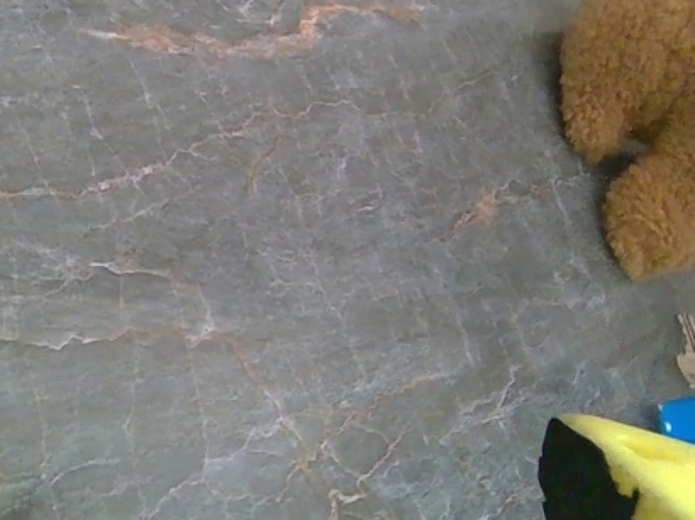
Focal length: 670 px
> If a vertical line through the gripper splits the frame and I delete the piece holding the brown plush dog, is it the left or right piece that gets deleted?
Right
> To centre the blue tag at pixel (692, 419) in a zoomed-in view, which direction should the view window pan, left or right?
Right
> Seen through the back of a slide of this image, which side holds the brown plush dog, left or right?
Left
